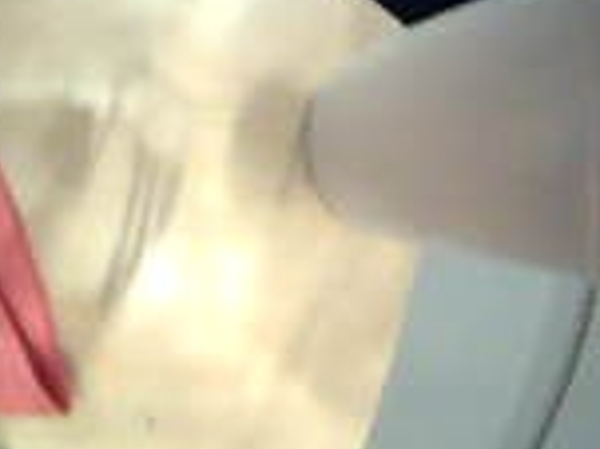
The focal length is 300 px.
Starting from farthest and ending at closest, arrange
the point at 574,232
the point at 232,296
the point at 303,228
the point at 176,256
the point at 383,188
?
1. the point at 303,228
2. the point at 232,296
3. the point at 176,256
4. the point at 383,188
5. the point at 574,232

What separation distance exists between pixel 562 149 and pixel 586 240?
0.038 meters

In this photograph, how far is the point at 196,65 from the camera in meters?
0.184

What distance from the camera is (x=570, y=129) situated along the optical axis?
0.078 meters

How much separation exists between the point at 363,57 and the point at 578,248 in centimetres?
17.9

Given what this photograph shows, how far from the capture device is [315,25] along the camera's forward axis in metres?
0.224

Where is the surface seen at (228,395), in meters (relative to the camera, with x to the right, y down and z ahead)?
(-0.061, 0.143, 0.230)

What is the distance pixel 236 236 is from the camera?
0.217 meters

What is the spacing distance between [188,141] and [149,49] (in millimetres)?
68

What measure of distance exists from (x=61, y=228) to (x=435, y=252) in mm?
795

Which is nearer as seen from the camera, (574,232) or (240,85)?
(574,232)

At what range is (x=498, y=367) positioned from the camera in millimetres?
575

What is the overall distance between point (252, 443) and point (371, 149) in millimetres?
279

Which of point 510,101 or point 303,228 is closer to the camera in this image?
point 510,101

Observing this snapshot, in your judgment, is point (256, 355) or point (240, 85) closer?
point (240, 85)

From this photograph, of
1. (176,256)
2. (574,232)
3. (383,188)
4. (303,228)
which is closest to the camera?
(574,232)

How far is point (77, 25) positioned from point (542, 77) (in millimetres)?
253

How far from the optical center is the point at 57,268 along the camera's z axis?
0.158 meters

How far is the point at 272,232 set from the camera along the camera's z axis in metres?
0.231

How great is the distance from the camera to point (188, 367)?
21.0cm

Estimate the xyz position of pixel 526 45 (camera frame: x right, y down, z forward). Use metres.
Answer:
(0.091, -0.071, 0.087)

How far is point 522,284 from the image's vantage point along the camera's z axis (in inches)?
22.30

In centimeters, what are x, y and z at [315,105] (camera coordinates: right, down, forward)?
(1.2, -9.2, 22.0)
